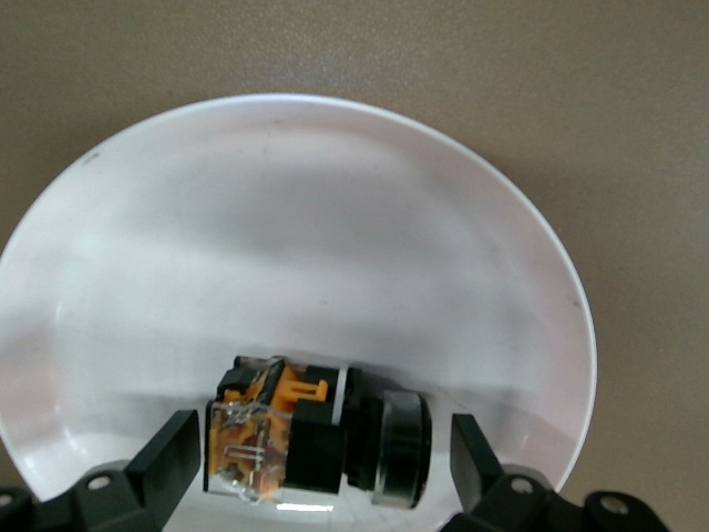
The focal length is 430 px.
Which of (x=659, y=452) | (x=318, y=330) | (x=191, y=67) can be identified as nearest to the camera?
(x=191, y=67)

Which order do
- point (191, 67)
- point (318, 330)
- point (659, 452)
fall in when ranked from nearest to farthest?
point (191, 67) → point (318, 330) → point (659, 452)

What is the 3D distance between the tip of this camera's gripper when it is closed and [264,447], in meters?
0.044

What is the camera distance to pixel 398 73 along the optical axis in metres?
0.120

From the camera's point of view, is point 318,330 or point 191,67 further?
point 318,330

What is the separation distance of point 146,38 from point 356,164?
67 millimetres

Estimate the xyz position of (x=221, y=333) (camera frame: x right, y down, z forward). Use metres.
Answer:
(-0.045, 0.022, 0.143)

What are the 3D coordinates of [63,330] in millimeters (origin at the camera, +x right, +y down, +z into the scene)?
(-94, 20, 136)

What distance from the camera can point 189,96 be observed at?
0.398ft

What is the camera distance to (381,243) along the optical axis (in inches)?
5.24

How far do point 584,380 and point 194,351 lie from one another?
0.126m

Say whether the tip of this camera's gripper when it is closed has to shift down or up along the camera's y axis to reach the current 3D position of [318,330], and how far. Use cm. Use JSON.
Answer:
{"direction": "up", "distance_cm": 3.9}

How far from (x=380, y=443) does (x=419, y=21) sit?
120 mm

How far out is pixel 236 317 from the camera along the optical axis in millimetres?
141

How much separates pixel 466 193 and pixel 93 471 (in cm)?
12.2

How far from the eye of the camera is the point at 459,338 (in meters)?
0.144

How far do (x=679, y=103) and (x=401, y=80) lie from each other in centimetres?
8.2

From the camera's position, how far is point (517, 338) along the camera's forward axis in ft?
0.463

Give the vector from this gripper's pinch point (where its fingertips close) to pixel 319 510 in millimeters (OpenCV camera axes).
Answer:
(-4, 35, 3)

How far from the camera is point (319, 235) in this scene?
0.132 meters

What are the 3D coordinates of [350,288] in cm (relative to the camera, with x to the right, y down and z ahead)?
(-0.2, 0.7, 13.8)

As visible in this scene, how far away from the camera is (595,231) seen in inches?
5.34

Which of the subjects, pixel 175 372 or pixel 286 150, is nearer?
pixel 286 150

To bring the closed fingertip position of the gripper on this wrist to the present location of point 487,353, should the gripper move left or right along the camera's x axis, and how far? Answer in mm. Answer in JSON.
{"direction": "right", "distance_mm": 55}

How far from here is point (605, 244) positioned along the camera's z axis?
0.449 ft

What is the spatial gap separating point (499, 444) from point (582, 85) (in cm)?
12.1
